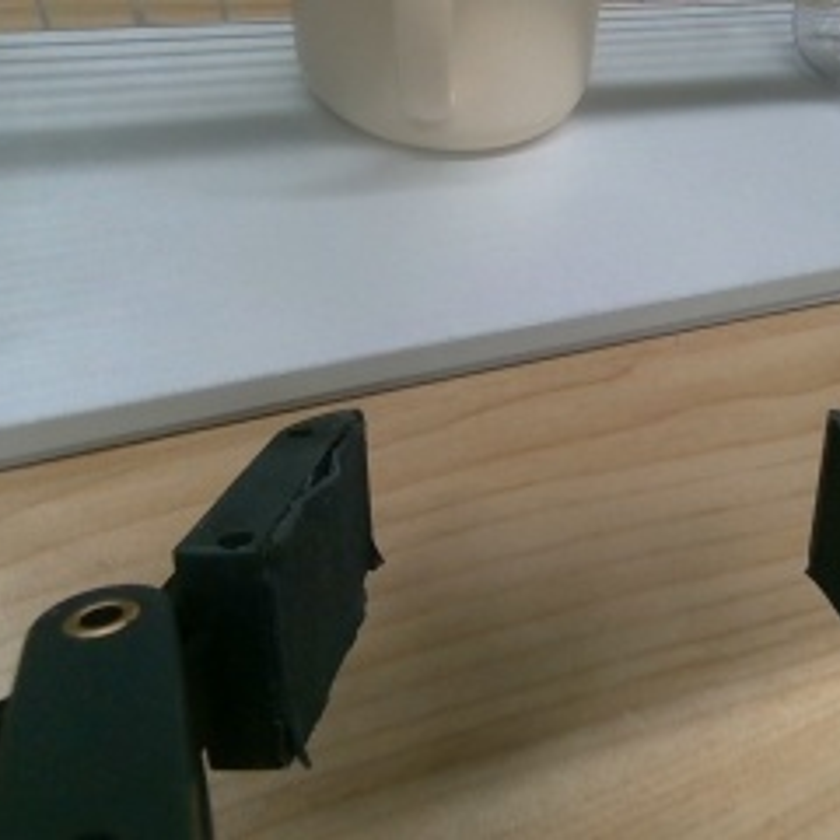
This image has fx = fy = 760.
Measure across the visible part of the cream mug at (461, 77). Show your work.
Real size ≈ 7.7 cm
Opposite edges: (306, 77), (586, 77)
Size in the image = 586 - 306 = 280 px
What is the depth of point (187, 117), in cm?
20.6
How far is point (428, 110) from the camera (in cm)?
19.7
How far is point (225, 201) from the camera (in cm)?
18.7
